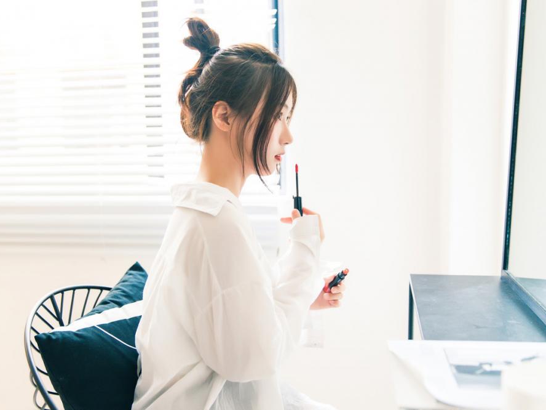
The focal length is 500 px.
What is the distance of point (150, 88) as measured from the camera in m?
1.79

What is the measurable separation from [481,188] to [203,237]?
963mm

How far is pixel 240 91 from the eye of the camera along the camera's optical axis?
98cm

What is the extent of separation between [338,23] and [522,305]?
3.36ft

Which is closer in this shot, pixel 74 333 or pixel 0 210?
pixel 74 333

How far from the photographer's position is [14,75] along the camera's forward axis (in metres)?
1.87

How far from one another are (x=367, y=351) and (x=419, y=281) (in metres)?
0.62

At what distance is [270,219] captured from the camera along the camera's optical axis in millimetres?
1698

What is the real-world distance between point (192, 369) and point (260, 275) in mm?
223

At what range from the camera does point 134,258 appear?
1847 millimetres

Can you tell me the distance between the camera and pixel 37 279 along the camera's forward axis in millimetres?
1941

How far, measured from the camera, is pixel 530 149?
1.05m

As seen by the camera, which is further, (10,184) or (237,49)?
(10,184)

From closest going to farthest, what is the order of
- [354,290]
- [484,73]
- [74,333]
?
[74,333] < [484,73] < [354,290]

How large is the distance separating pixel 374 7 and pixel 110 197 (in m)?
1.12

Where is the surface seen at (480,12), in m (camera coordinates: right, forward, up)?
(0.60, 1.43, 0.56)

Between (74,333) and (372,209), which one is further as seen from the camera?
(372,209)

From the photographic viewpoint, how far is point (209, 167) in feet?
3.36

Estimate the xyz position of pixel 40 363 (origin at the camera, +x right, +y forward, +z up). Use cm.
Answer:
(-90, 194, -61)

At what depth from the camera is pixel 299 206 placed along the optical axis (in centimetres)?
114

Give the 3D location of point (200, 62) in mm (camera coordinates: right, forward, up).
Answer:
(-155, 1068, 305)

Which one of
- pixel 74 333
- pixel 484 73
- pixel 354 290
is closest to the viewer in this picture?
pixel 74 333

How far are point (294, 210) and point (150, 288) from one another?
1.13ft
